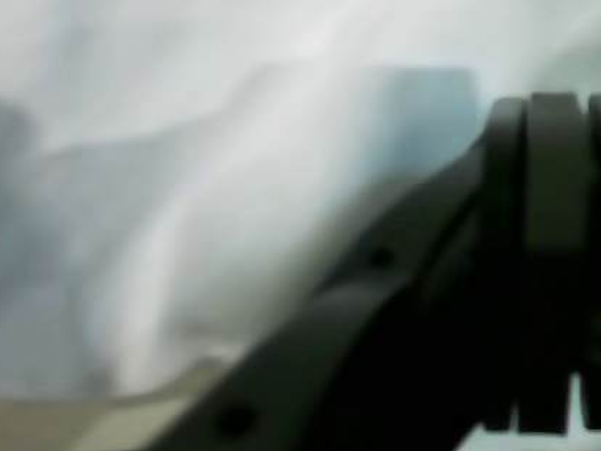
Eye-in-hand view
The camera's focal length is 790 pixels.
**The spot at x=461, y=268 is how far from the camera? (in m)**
Maybe 0.090m.

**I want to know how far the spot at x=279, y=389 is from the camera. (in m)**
Around 0.072m.

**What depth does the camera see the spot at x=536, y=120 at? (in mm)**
97mm.

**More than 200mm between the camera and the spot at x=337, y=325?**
No

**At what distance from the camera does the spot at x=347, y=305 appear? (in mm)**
The spot at x=347, y=305 sits about 81mm away.

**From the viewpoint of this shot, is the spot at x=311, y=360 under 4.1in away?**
Yes

